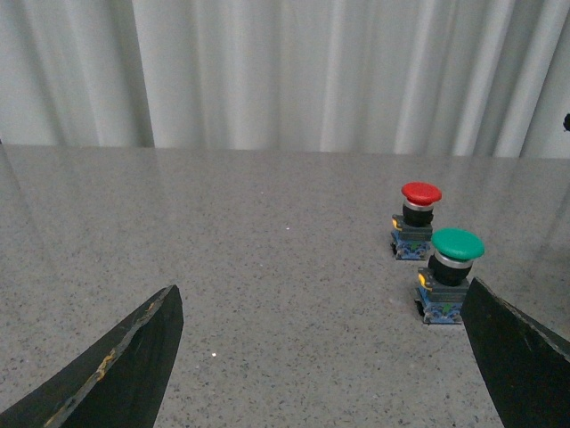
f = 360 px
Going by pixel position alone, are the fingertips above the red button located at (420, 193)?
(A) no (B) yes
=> A
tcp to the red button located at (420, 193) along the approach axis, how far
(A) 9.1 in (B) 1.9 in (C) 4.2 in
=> A
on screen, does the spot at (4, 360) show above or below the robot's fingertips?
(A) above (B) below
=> B
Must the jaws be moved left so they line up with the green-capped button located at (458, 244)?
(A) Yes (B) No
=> B
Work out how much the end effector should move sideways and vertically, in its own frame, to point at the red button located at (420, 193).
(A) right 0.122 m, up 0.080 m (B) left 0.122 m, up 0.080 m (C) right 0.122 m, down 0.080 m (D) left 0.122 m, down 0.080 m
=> C
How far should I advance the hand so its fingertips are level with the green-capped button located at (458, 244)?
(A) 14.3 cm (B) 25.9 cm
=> A
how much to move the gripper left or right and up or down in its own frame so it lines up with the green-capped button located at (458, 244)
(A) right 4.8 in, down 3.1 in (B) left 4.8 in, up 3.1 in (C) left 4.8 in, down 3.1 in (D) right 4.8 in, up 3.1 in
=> A
